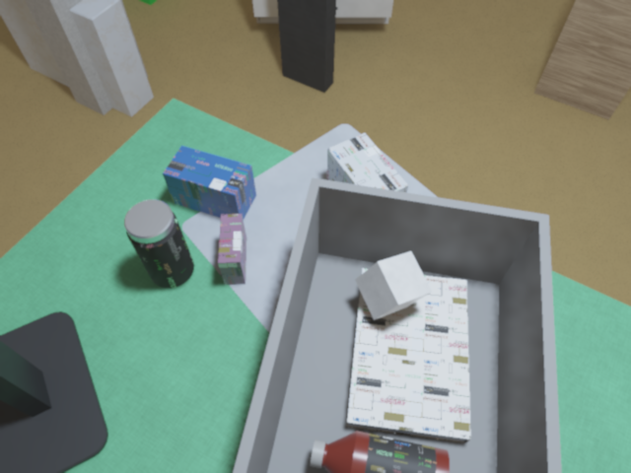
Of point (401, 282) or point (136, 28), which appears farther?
point (136, 28)

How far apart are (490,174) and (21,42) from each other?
6.248 ft

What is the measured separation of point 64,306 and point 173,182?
243 mm

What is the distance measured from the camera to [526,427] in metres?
0.559

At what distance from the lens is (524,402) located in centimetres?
58.2

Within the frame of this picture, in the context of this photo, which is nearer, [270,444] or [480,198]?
[270,444]

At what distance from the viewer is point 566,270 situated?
5.485 ft

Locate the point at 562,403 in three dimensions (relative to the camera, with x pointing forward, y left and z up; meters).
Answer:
(0.686, -0.326, -0.221)

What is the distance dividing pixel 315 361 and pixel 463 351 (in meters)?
0.201

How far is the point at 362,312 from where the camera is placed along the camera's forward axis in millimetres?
728

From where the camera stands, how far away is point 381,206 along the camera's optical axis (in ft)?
2.222

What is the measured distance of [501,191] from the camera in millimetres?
1846

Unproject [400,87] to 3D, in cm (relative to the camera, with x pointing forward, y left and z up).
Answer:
(214.3, -35.2, 61.6)

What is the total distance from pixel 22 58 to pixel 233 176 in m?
1.967

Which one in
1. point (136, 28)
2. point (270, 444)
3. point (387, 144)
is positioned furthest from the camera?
point (136, 28)

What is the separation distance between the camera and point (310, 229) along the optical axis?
0.652 metres

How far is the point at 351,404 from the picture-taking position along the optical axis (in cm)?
65.9
